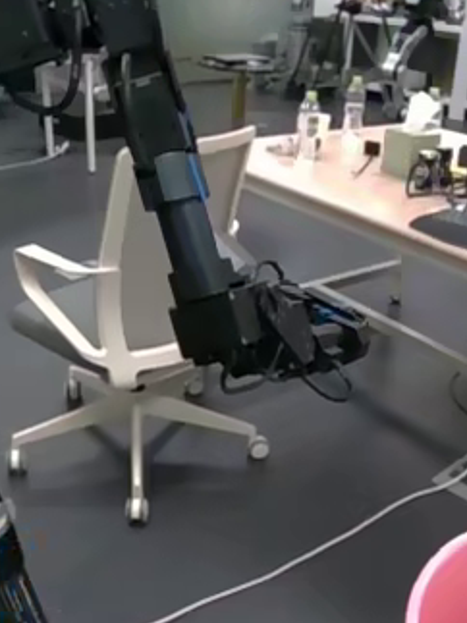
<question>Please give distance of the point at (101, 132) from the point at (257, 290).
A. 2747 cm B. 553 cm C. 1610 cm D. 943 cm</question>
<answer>B.</answer>
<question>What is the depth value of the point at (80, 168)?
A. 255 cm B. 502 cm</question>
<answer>B.</answer>
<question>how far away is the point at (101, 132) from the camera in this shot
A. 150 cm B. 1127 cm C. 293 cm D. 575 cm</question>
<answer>D.</answer>
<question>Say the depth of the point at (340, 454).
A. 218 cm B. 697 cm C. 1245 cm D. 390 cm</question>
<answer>A.</answer>
